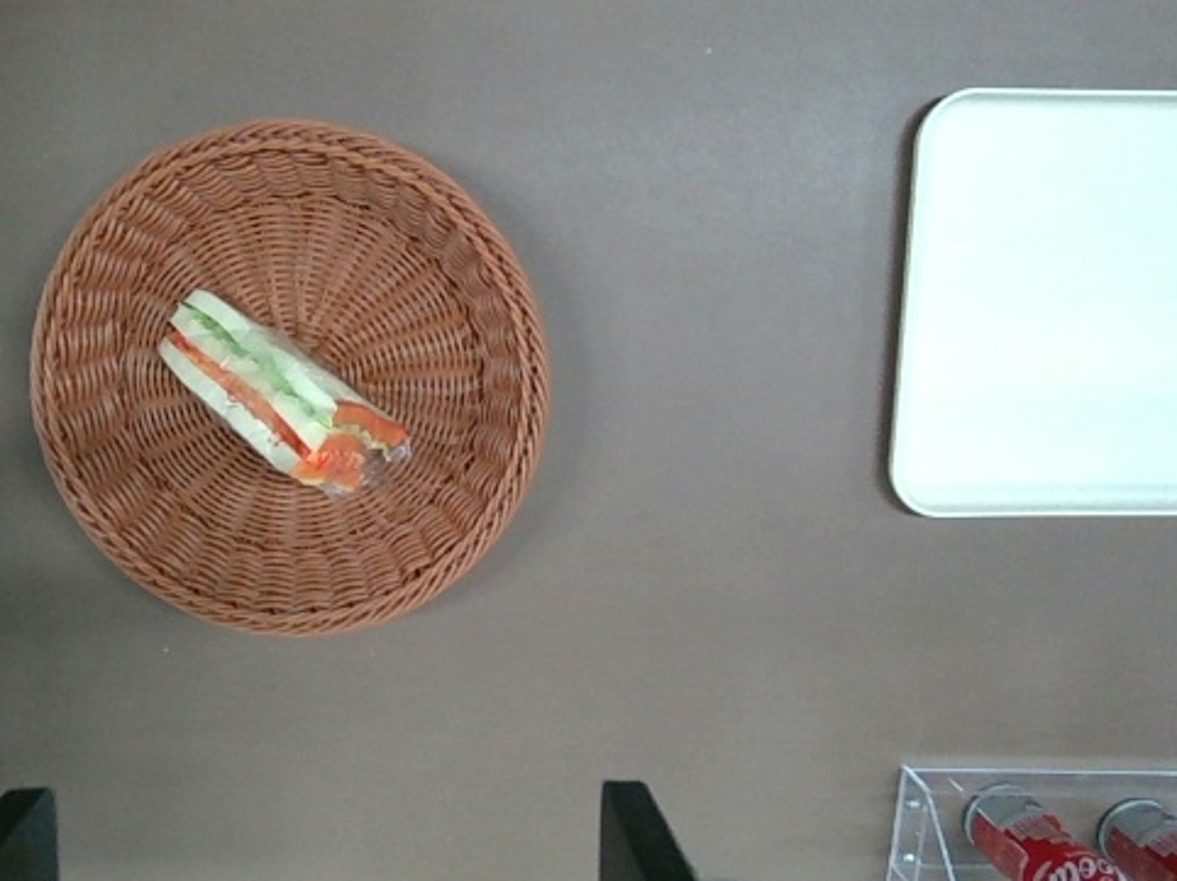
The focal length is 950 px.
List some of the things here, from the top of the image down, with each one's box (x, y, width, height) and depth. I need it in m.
brown wicker basket: [32, 122, 517, 513], 0.566 m
wrapped sandwich: [159, 290, 251, 205], 0.477 m

